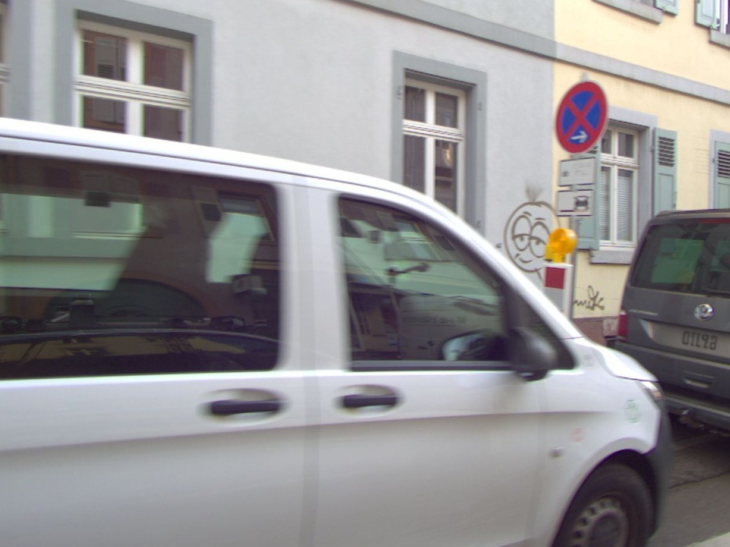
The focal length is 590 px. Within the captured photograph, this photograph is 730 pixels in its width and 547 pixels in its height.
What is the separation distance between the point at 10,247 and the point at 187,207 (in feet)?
1.52

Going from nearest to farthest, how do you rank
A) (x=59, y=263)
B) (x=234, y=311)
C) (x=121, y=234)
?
(x=59, y=263)
(x=121, y=234)
(x=234, y=311)

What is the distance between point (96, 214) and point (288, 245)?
57 centimetres

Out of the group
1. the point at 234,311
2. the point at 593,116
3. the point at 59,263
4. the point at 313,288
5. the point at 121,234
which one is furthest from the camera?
the point at 593,116

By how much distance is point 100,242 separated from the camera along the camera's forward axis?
164 cm

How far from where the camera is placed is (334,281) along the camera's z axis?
189cm

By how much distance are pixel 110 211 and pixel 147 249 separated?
0.46ft

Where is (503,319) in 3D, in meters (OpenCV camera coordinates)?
(0.57, 0.18, 2.40)

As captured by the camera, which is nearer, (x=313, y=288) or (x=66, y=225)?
(x=66, y=225)

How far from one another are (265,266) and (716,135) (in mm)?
10026

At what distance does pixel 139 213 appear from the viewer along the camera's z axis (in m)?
1.73

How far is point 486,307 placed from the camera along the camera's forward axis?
2361 millimetres

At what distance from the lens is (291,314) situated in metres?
1.83

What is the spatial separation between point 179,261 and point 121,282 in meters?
0.17

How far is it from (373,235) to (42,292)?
97 centimetres

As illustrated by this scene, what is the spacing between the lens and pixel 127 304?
1.55m

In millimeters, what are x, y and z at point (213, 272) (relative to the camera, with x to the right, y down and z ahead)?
(-467, -2, 1826)

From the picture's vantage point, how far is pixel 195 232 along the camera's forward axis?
5.73ft

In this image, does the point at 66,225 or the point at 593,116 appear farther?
the point at 593,116

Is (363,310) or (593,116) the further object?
(593,116)

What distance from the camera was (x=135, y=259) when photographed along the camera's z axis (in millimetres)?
1671

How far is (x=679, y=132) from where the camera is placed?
890 cm

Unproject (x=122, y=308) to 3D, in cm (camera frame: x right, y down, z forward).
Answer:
(-73, 10, 179)
